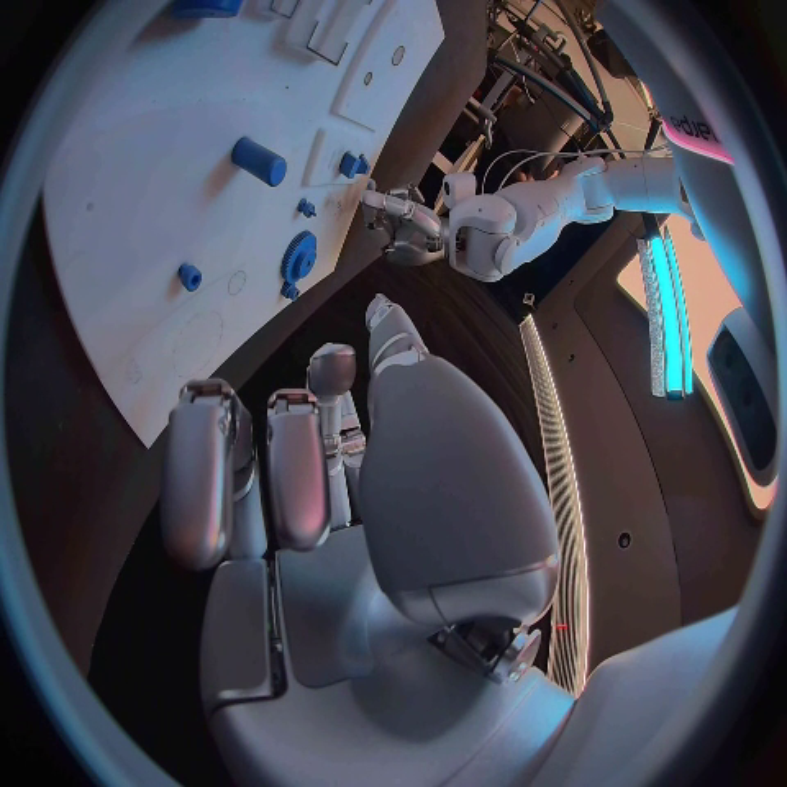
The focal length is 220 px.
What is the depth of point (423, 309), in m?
1.379
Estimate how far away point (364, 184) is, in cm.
30.8
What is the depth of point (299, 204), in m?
0.199
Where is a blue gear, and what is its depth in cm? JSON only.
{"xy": [299, 258], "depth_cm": 25.1}
